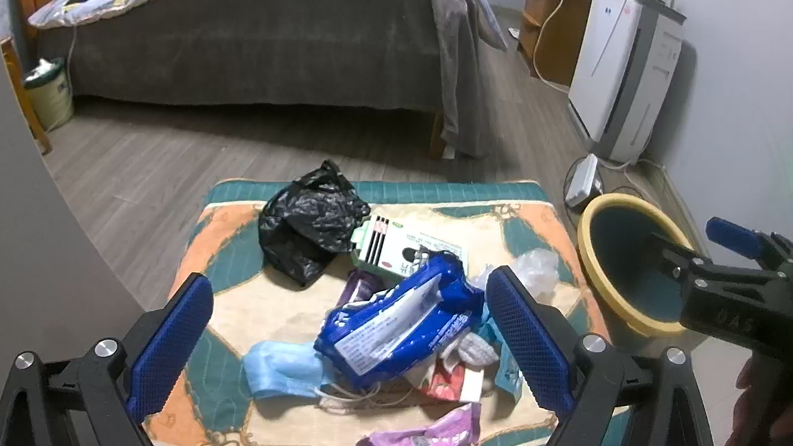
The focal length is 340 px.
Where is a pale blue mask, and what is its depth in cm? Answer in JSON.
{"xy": [281, 369], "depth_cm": 26.8}
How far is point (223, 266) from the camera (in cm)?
38.3
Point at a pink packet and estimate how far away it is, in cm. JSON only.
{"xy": [415, 439], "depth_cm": 21.4}
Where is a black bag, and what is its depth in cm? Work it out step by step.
Pixel: (309, 225)
Edge pixels: (265, 263), (354, 187)
Size in pixels = sqrt((354 - 265)^2 + (263 - 187)^2) = 117 px
Real size ≈ 14.5 cm
Distance = focal length * real size / size in pixels = 340 * 14.5 / 117 = 42.1 cm
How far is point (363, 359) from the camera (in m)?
0.246
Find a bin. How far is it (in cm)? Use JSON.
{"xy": [623, 250], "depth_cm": 46.0}
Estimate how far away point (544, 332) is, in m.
0.072
